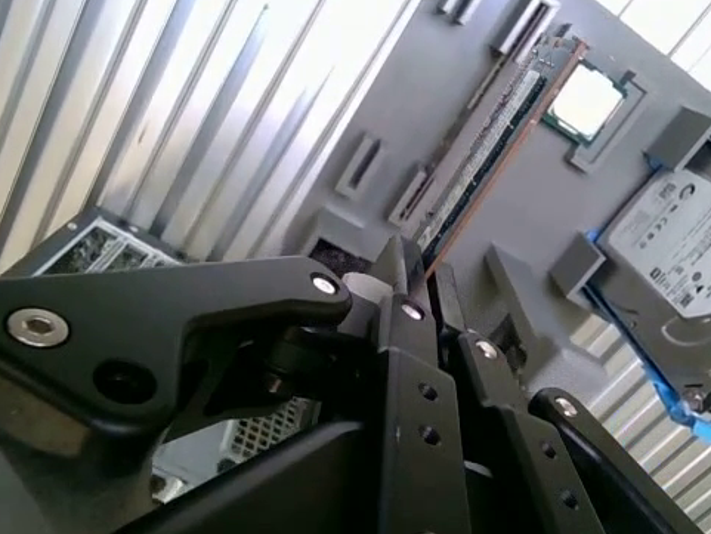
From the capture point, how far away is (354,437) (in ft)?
0.279

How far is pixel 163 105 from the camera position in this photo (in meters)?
0.348

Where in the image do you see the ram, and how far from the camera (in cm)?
[495, 133], 13.9 cm

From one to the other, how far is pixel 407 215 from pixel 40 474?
0.288 metres

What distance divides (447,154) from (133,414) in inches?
12.09

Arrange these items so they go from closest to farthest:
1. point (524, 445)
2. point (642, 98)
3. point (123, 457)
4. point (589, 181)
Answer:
point (123, 457), point (524, 445), point (642, 98), point (589, 181)

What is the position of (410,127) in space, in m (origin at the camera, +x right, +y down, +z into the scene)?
(0.032, -0.081, 0.344)

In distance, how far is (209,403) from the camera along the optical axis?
9.8 centimetres

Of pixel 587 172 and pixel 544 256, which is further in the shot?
pixel 544 256

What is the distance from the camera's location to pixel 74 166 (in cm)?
36.3

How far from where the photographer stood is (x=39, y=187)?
368 mm

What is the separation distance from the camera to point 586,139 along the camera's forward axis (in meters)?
0.335

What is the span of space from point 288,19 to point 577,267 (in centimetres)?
22.0

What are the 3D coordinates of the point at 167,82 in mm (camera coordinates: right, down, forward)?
(-106, -105, 342)

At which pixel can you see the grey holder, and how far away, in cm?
(544,215), 36.5 cm

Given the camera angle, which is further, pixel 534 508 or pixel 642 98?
pixel 642 98

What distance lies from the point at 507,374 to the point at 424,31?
257mm

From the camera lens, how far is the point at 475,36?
0.322 meters

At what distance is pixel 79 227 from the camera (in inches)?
13.45
